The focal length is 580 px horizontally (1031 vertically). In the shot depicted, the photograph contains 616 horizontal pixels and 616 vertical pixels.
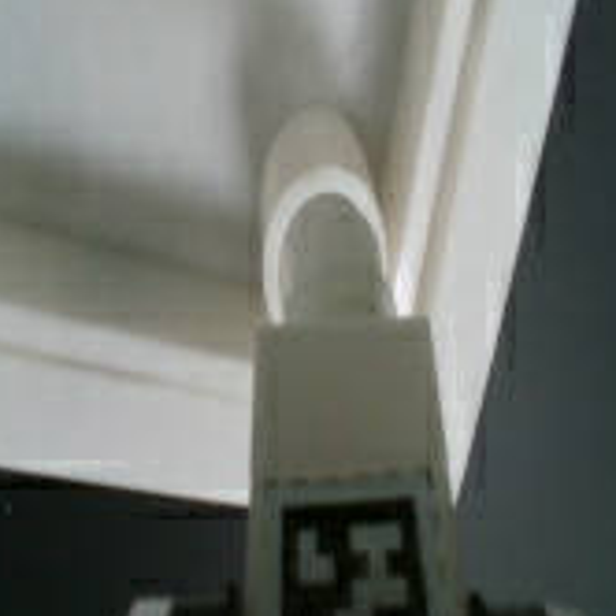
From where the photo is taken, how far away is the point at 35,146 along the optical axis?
166mm

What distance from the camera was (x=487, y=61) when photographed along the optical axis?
0.145m

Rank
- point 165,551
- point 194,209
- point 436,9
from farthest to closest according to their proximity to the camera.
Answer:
point 165,551, point 194,209, point 436,9

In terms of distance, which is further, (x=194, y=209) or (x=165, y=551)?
(x=165, y=551)

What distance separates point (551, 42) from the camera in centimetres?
14.5

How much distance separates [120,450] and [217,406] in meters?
0.028

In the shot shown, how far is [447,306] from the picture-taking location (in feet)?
0.534

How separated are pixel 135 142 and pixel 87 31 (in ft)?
0.067

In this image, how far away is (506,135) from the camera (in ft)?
0.495

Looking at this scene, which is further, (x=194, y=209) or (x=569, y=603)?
(x=569, y=603)

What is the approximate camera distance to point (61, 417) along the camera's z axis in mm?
160

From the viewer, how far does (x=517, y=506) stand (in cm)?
22.2

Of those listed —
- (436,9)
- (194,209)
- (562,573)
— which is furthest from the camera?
(562,573)

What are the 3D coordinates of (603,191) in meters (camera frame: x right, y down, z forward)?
(0.095, -0.021, 0.189)

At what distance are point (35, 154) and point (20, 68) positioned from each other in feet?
0.044

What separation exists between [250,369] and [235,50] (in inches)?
1.98

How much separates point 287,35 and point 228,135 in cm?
2.3

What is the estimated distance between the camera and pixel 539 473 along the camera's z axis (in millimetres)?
218

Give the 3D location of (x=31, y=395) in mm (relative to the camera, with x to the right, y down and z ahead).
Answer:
(-74, 13, 158)

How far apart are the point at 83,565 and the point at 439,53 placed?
0.155 metres

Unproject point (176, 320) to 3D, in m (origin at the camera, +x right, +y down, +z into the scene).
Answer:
(-0.037, 0.002, 0.163)

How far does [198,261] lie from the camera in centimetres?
17.9

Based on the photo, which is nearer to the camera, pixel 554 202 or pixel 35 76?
pixel 35 76
